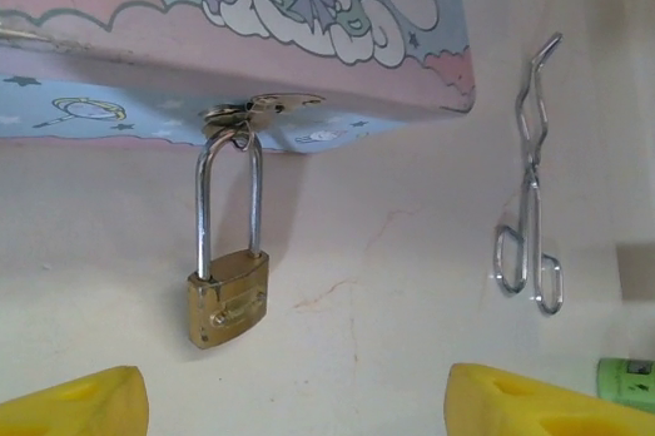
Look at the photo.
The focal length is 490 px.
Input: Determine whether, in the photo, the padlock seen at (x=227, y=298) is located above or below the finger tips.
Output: Above
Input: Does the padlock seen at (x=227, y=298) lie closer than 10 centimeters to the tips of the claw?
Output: Yes
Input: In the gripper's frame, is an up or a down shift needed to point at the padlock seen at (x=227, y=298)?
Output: Down
